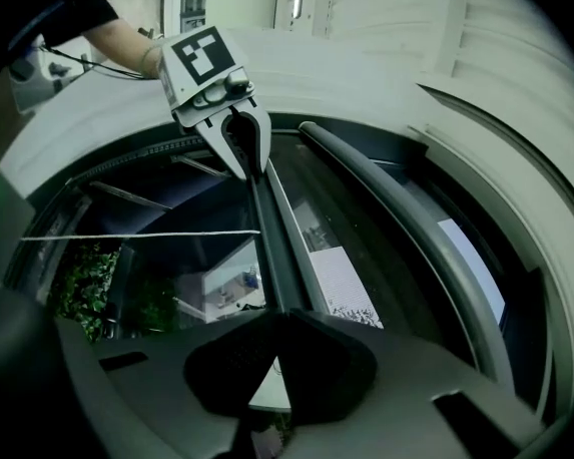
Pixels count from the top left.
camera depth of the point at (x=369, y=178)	8 in
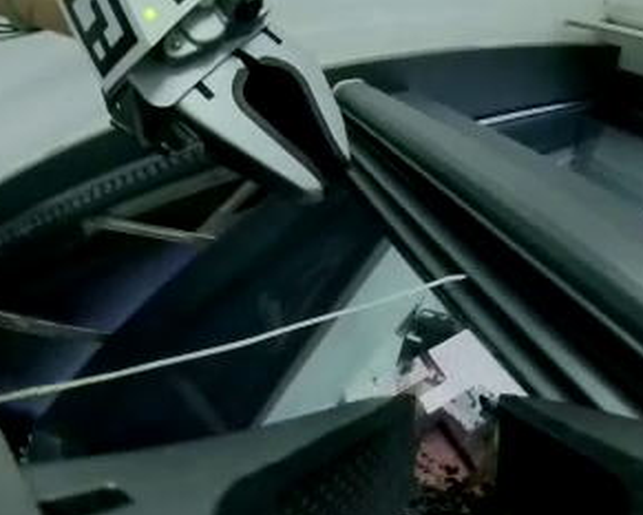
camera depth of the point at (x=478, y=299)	7 in
